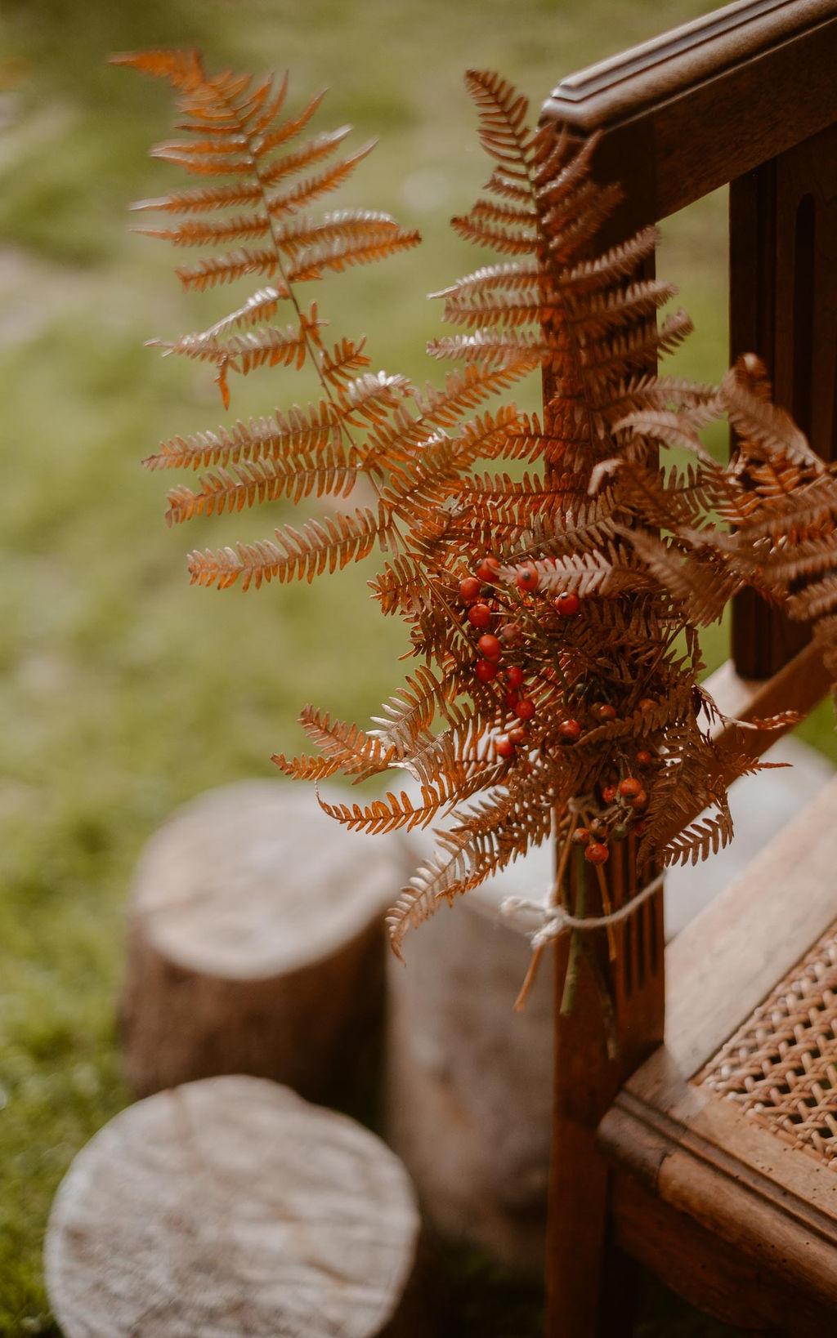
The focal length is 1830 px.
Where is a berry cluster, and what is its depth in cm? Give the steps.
Location: (511, 676)
Endpoints: (478, 566), (623, 836)
Apparent size = √((623 - 478)² + (836 - 566)²) = 306 px
Physical size ≈ 13.9 cm
Depth = focal length × physical size / apparent size = 1830 × 13.9 / 306 = 83.1 cm
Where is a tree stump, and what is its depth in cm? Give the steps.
Location: (474, 1068)
Endpoints: (474, 891), (482, 1245)
Apparent size = √((482 - 474)² + (1245 - 891)²) = 354 px
Physical size ≈ 28.3 cm
Depth = focal length × physical size / apparent size = 1830 × 28.3 / 354 = 146.3 cm
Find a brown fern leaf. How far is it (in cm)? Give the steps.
Location: (268, 180)
Endpoints: (134, 209), (370, 150)
Apparent size = √((370 - 134)² + (209 - 150)²) = 243 px
Physical size ≈ 10.2 cm
Depth = focal length × physical size / apparent size = 1830 × 10.2 / 243 = 76.8 cm
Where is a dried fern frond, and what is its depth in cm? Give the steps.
Location: (494, 488)
Endpoints: (193, 52), (702, 855)
Apparent size = √((702 - 193)² + (855 - 52)²) = 951 px
Physical size ≈ 42.3 cm
Depth = focal length × physical size / apparent size = 1830 × 42.3 / 951 = 81.4 cm
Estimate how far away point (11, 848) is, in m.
1.911
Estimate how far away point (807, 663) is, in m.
1.156
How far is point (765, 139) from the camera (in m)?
0.896
